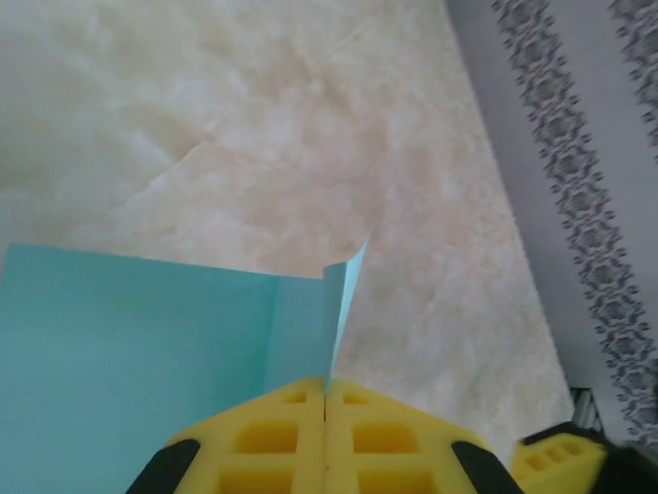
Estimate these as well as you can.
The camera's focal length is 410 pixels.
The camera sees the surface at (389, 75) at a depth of 42 cm.
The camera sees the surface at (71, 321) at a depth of 17 cm.
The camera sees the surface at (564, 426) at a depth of 22 cm.
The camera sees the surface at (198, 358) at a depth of 21 cm.
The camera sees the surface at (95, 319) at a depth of 18 cm.
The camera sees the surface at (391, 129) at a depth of 39 cm.
